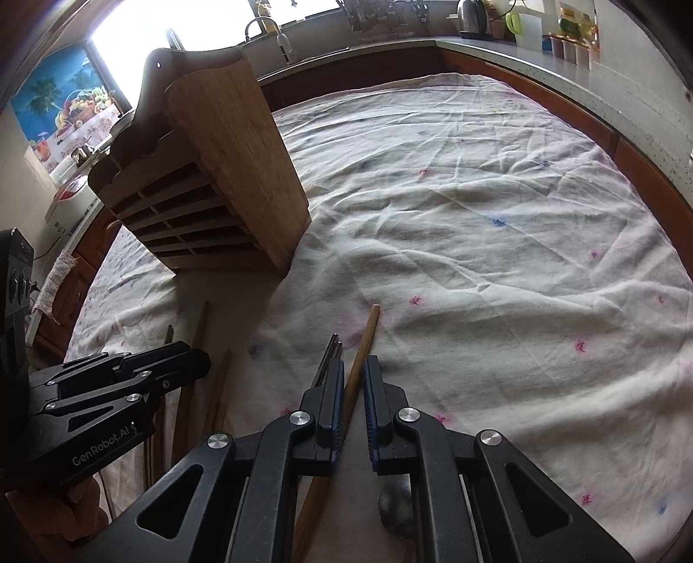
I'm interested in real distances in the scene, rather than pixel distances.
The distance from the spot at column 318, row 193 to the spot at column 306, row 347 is 13.8 cm.
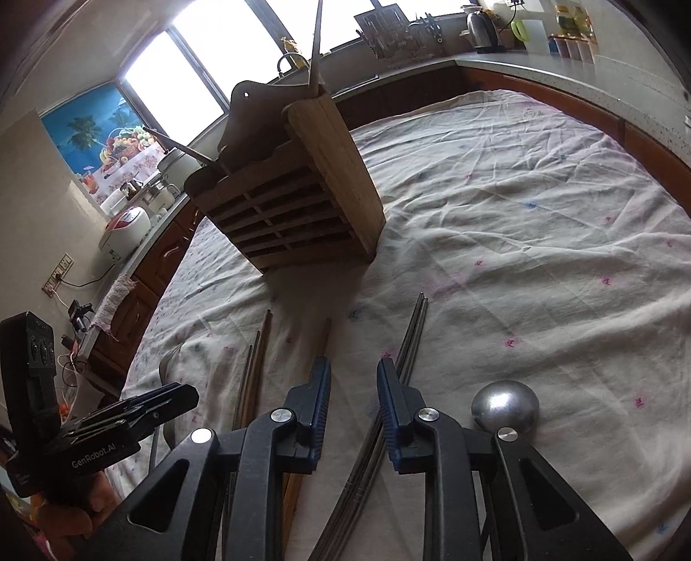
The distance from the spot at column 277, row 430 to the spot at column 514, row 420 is 10.7 cm.
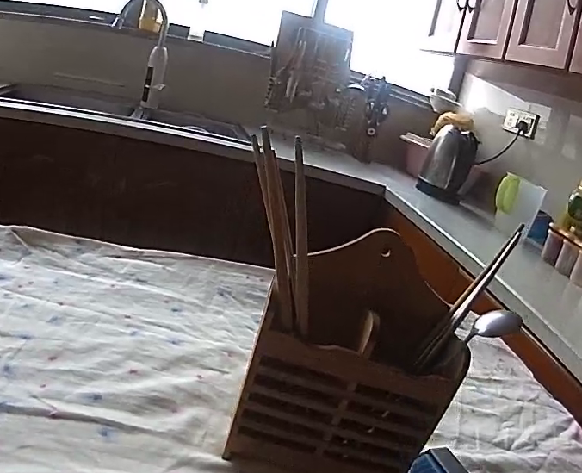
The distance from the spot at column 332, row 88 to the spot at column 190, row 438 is 151.7 cm.
